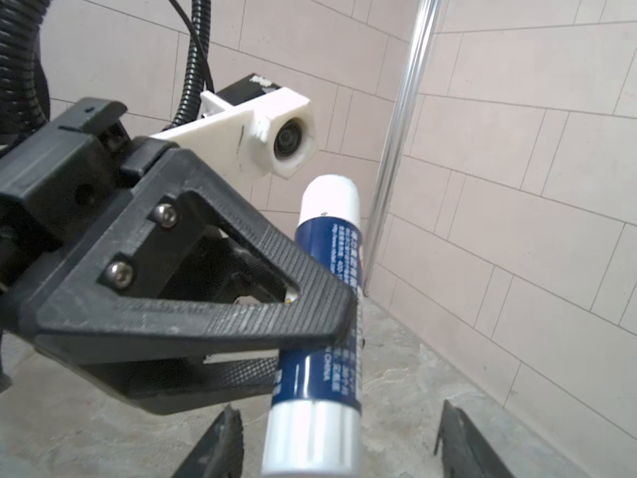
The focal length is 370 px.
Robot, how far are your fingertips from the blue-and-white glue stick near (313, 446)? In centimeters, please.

0.8 cm

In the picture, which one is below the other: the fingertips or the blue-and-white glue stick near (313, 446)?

the blue-and-white glue stick near (313, 446)

